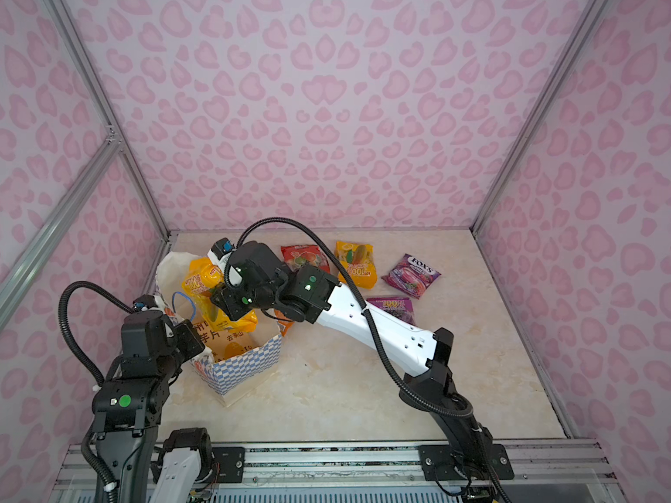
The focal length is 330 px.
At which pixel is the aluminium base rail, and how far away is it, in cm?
(380, 470), 74.5 cm
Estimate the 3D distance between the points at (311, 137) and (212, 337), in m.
0.65
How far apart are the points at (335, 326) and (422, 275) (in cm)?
64.0
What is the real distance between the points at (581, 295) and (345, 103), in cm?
79.6
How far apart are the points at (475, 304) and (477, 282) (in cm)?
8.9
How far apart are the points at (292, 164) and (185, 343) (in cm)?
67.3
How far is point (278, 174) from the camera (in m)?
1.08
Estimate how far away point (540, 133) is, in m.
0.94
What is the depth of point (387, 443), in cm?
78.8
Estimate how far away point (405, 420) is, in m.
0.81
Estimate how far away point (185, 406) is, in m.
0.84
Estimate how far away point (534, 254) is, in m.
0.98
